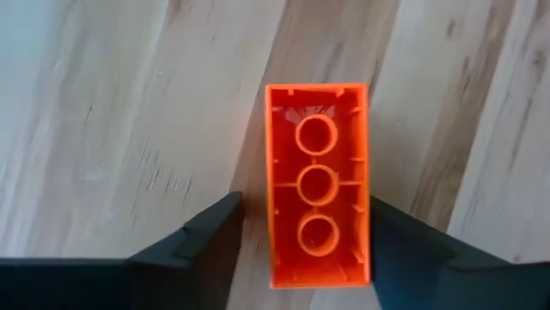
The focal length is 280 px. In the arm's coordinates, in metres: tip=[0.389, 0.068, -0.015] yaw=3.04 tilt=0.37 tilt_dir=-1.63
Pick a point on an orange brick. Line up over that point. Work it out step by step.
Orange brick: at (317, 182)
Spot straight below the gripper: (302, 206)
Error right in the picture ~ 0.004 m
Error up in the picture ~ 0.011 m
Picture right, in the arm's axes = (cos(yaw), sin(yaw)) = (cos(3.04), sin(3.04)) = (-0.995, 0.101)
Picture up, in the arm's axes = (-sin(yaw), cos(yaw)) = (-0.101, -0.995)
Move = error right * picture right + error up * picture up = 0.004 * (-0.995, 0.101) + 0.011 * (-0.101, -0.995) = (-0.005, -0.011) m
Target = tip + move = (0.389, 0.068) + (-0.005, -0.011) = (0.384, 0.057) m
Distance to move = sqrt((-0.005)**2 + (-0.011)**2) = 0.012 m
Lined up already (within 0.02 m)? 0.012 < 0.02, so yes
